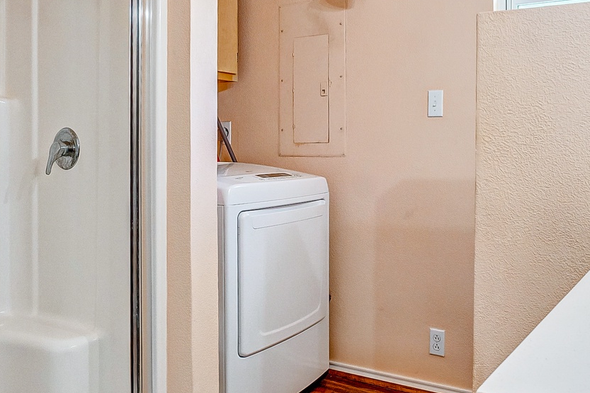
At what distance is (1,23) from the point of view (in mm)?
1852

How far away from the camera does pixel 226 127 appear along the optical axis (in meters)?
3.05

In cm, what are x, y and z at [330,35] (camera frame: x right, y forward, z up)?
(17, 263, 75)

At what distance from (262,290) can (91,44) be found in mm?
1028

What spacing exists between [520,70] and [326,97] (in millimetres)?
1454

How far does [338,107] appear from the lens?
2.65m

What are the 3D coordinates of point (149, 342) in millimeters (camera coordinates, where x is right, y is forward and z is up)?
(-431, 1923, -439)

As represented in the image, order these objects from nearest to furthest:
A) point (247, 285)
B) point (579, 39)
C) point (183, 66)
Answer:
point (579, 39) < point (183, 66) < point (247, 285)

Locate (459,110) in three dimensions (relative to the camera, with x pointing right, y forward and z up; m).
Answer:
(0.68, 2.29, 0.35)

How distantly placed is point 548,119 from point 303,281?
4.54ft

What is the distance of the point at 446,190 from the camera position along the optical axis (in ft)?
7.78

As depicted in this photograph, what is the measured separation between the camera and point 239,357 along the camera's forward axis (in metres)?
2.14

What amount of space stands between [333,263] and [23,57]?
1526 millimetres

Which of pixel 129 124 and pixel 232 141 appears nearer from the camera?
pixel 129 124

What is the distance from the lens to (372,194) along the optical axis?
2.59 meters

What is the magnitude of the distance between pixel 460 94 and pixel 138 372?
153 cm

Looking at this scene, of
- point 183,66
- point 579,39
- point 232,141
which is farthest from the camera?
point 232,141

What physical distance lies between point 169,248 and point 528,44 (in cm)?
125

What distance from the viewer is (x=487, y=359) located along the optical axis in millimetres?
1420

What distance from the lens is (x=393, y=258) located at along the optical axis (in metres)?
2.56

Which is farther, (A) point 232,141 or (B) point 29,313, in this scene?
(A) point 232,141

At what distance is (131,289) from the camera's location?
75.1 inches

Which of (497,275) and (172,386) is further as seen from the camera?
(172,386)
